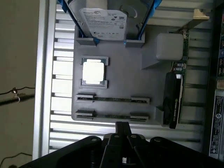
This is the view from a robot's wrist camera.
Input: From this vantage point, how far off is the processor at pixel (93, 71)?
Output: Around 275 mm
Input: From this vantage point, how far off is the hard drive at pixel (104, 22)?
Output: Around 200 mm
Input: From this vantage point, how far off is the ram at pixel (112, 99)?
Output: Around 288 mm
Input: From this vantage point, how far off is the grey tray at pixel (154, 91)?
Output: Around 285 mm
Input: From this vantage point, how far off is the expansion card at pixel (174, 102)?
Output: Around 217 mm
